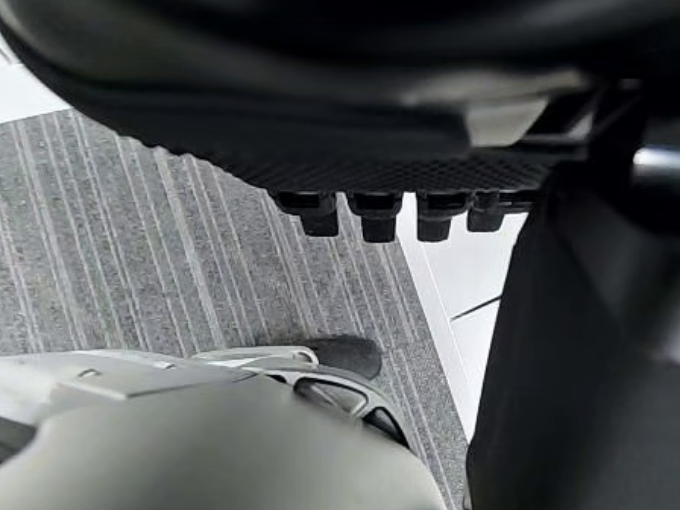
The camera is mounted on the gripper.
* **farther object (pixel column 319, row 298 | pixel column 451, row 331):** pixel column 319, row 298
* **pixel column 158, row 474 depth value (millimeters):** 76
* **more remote of pixel column 270, row 474 and pixel column 483, row 99:** pixel column 270, row 474
* **depth of pixel column 220, row 208 (millimeters):** 640
* **range pixel column 220, row 208 to pixel column 270, row 474 (millimeters):** 585
* **depth reading for pixel column 84, row 257 (millimeters):** 605
